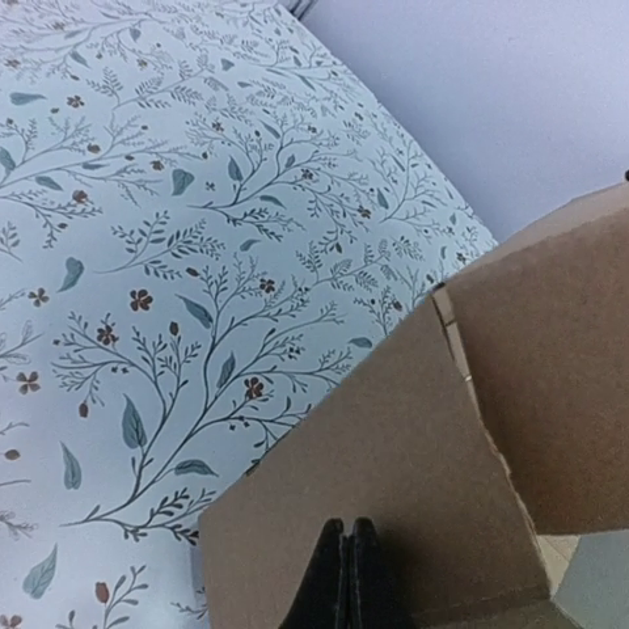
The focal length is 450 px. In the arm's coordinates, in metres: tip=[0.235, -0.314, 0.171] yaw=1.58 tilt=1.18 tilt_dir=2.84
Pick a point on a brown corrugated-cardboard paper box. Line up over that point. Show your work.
Brown corrugated-cardboard paper box: at (574, 389)
Going straight down, the gripper lands at: (158, 555)
Error right in the picture ≈ 0.010 m
Error up in the picture ≈ 0.019 m
Picture right, in the arm's axes = (cos(yaw), sin(yaw)) = (cos(1.58), sin(1.58)) = (-0.009, 1.000)
Picture up, in the arm's axes = (-sin(yaw), cos(yaw)) = (-1.000, -0.009)
Move = error right * picture right + error up * picture up = 0.010 * (-0.009, 1.000) + 0.019 * (-1.000, -0.009) = (-0.019, 0.010) m
Goal = tip + move = (0.235, -0.314) + (-0.019, 0.010) = (0.216, -0.304) m
Length of the move = sqrt((-0.019)^2 + 0.010^2) = 0.021 m
Lined up to begin with (within 0.02 m)? 0.021 >= 0.02, so no
